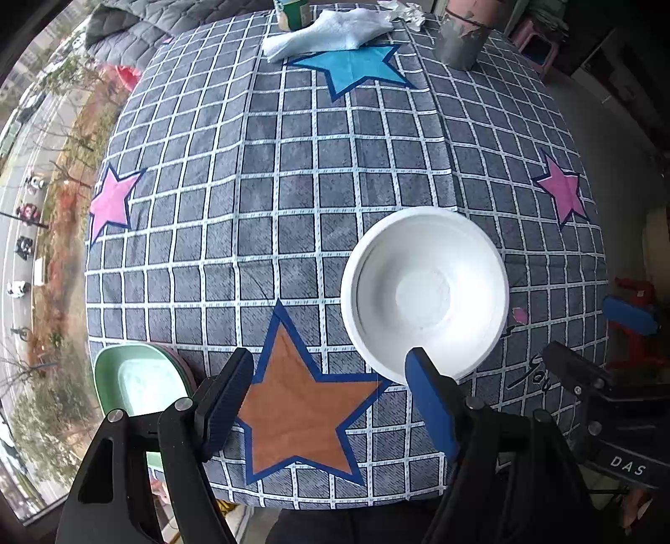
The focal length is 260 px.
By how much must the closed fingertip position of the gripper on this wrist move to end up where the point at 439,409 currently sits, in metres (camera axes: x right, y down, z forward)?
(0.037, 0.006, -0.058)

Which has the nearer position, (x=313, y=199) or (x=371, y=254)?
(x=371, y=254)

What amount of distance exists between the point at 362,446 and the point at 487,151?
36.2 centimetres

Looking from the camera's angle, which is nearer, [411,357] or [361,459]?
[411,357]

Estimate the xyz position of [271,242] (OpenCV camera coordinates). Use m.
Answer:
(-0.053, -0.040, 0.234)

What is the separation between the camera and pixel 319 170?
0.783ft

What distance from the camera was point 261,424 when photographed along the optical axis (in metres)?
0.222

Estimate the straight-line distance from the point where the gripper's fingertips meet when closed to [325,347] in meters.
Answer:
0.099

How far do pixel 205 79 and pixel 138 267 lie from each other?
11.07 inches

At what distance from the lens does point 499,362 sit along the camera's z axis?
0.223m

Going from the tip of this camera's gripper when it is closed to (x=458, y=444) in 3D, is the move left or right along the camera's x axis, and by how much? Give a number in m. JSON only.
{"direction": "right", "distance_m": 0.038}

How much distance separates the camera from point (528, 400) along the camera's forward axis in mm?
218

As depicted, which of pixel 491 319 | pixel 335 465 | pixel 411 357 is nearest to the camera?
pixel 411 357

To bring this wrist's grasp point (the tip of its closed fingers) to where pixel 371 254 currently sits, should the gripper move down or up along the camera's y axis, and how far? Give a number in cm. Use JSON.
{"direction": "up", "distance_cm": 5.8}

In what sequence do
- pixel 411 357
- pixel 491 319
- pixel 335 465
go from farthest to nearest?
pixel 335 465 → pixel 491 319 → pixel 411 357

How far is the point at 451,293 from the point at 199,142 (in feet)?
1.047

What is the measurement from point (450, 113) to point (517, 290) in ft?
0.752

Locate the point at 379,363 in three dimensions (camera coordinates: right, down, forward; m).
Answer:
(0.036, 0.056, 0.175)

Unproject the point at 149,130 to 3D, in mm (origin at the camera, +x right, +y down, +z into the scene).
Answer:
(-253, -218, 246)

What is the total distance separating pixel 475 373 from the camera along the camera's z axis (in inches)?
8.79

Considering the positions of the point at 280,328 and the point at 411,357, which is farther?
the point at 280,328

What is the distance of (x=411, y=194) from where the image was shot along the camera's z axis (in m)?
0.236

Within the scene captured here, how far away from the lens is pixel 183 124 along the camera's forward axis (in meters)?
0.246

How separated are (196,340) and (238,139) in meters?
0.218

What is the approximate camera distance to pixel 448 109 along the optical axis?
24.3cm

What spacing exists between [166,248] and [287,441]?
23.7 centimetres

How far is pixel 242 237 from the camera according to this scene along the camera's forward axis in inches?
9.19
